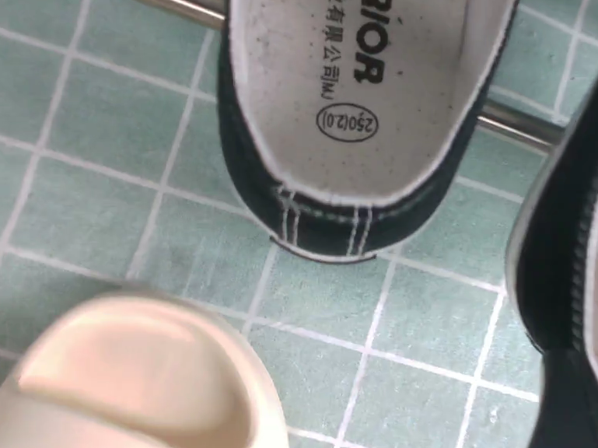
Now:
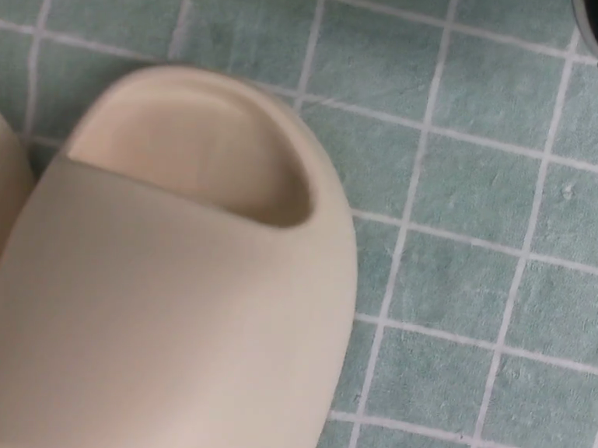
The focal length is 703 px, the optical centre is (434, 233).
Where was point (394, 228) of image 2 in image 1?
[328, 446]
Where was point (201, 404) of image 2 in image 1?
out of view
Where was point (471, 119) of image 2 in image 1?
[409, 344]
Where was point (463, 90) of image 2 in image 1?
[403, 318]
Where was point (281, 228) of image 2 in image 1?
out of view
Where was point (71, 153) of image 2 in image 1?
[22, 379]
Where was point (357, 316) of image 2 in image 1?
out of view
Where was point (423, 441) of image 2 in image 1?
out of view
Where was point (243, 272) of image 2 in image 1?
out of view
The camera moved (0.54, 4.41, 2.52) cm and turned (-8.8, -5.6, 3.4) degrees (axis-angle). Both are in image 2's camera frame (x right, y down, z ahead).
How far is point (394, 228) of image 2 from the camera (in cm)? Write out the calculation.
Same point in image 1: (328, 446)
Lens distortion: small
With the camera's turn undone = (328, 446) rotated by (8.8, 5.6, -3.4) degrees = (409, 335)
Parallax in y = 335 − 228 = 107 px
Pixels from centre = 335 − 233 = 102 px
Depth = (focal length × move down − pixels from centre × move ahead) / parallax = (703 × 4.41 − 102 × 2.52) / 107 = (3100.23 − 257.04) / 107 = 2843.19 / 107 = 26.6 cm
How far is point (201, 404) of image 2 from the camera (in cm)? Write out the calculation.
Same point in image 1: out of view, so can't triangulate
Depth ≈ 20.8 cm
